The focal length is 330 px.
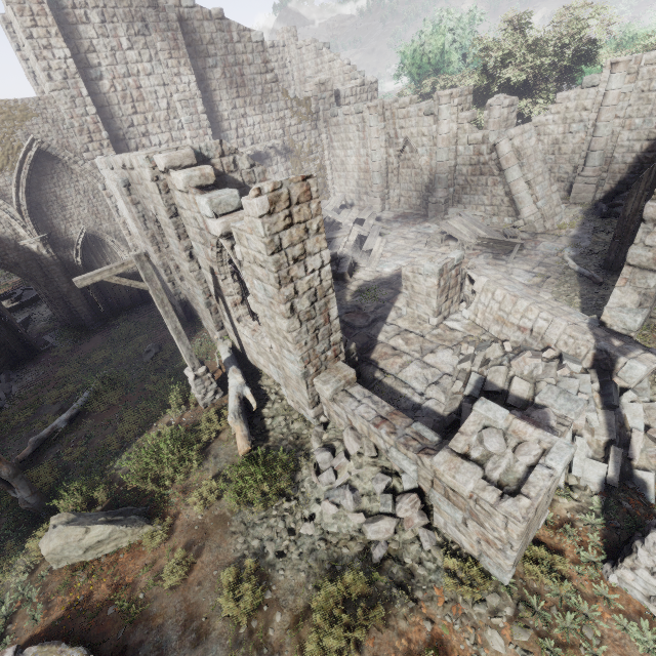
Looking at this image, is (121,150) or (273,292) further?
(121,150)

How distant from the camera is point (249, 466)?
7.14m

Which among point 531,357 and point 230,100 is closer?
point 531,357

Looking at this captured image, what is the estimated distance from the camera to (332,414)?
7957 millimetres

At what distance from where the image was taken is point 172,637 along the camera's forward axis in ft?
17.3

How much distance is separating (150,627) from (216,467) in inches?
116

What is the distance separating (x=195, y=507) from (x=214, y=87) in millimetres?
20315

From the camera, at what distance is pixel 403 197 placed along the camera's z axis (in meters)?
20.9

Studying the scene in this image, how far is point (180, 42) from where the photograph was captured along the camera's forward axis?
15883 mm

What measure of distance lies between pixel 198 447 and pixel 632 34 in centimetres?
3519

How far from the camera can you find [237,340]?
1140 centimetres

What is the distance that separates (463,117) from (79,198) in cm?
1883

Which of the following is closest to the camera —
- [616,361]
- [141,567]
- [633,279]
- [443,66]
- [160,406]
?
[141,567]

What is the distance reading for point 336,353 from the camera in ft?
25.8

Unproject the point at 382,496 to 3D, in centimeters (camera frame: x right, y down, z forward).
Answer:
(102, 314, 611)

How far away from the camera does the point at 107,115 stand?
15406 mm

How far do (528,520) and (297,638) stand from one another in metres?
3.84

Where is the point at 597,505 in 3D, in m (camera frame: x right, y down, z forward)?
(4.64, 3.07, 5.66)

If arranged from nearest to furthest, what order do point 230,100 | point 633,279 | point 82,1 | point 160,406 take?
point 633,279
point 160,406
point 82,1
point 230,100

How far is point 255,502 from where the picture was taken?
6.60 metres

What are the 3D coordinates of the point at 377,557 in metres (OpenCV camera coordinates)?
(0.85, 3.90, 5.59)

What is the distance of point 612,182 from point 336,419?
1928 cm
